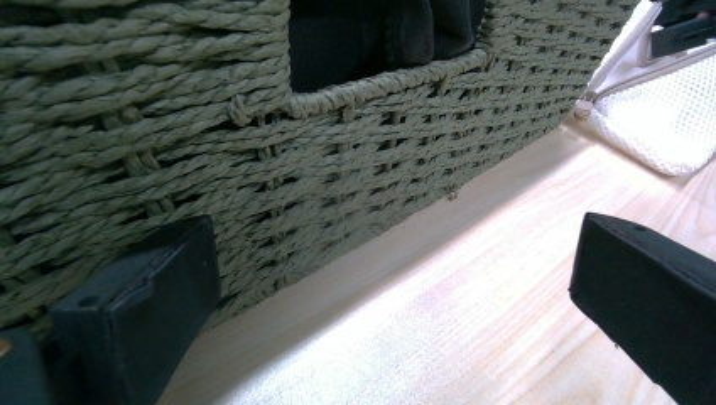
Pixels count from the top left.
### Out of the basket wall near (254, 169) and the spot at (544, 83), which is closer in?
the basket wall near (254, 169)

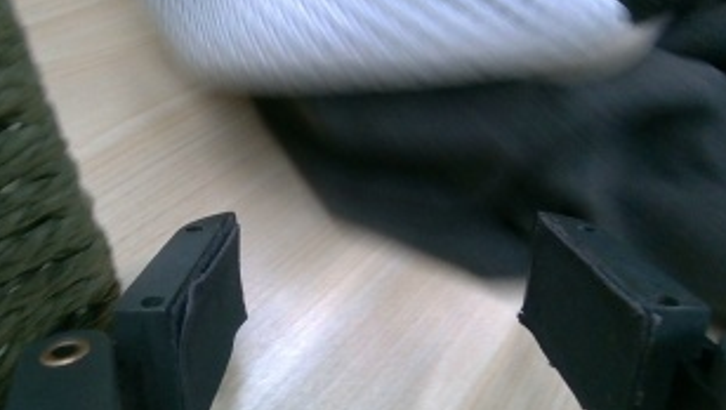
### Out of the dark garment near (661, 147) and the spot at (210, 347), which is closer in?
the spot at (210, 347)

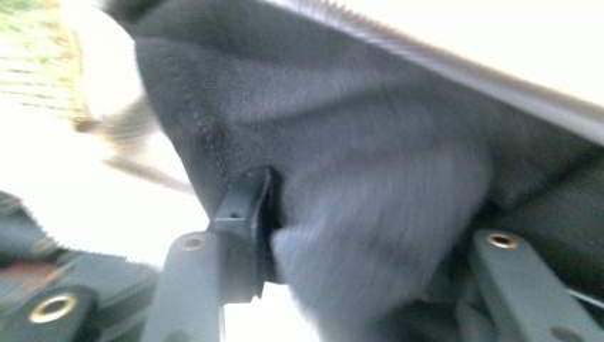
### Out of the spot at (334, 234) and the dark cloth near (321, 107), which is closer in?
the spot at (334, 234)

